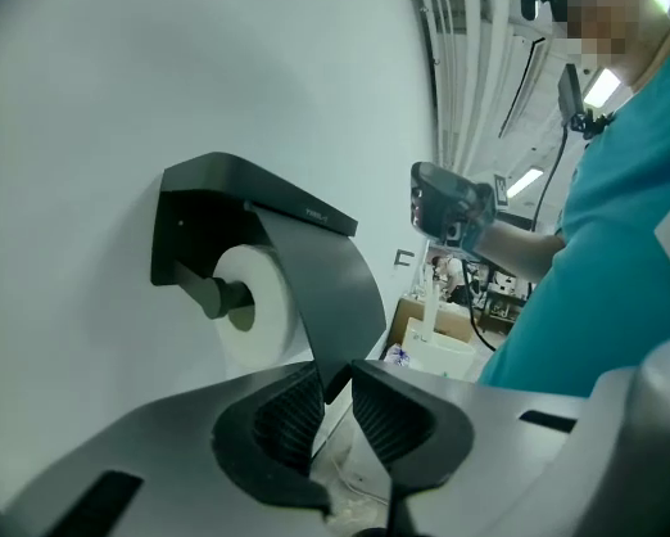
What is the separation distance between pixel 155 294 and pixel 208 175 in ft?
0.377

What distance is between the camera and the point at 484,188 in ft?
0.807

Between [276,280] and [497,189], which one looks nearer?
[276,280]

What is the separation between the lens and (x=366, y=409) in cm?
8.6

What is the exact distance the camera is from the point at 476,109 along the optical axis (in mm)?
1172

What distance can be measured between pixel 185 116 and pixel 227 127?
0.140ft

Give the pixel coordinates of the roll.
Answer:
[266, 323]

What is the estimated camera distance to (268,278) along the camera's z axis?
0.386 ft

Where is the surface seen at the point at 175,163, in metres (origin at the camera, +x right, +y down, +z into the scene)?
(-0.129, -0.085, 0.119)

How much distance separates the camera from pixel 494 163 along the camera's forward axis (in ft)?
7.102

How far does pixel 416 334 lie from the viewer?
5.103ft

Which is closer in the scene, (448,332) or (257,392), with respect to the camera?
(257,392)

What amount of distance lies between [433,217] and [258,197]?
0.277 metres

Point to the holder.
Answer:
(189, 216)

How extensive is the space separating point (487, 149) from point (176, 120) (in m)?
3.210

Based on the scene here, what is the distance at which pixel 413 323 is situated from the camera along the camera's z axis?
173.0 cm

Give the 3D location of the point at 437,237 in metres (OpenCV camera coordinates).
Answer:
(0.172, -0.053, 0.304)

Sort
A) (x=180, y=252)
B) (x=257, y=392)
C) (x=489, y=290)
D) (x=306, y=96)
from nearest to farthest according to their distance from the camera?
(x=257, y=392) < (x=180, y=252) < (x=306, y=96) < (x=489, y=290)

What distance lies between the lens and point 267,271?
11.8cm
